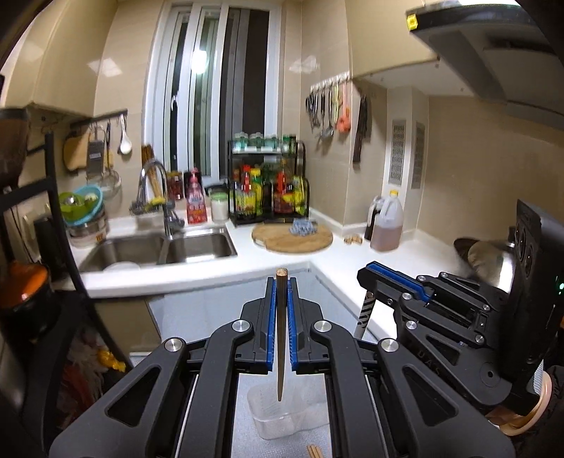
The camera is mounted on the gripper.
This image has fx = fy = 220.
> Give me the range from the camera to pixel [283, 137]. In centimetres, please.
around 106 centimetres
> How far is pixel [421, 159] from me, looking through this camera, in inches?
around 31 inches
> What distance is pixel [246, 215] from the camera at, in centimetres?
around 105 centimetres
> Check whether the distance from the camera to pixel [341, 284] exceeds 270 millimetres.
yes
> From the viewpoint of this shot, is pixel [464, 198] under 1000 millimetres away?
yes
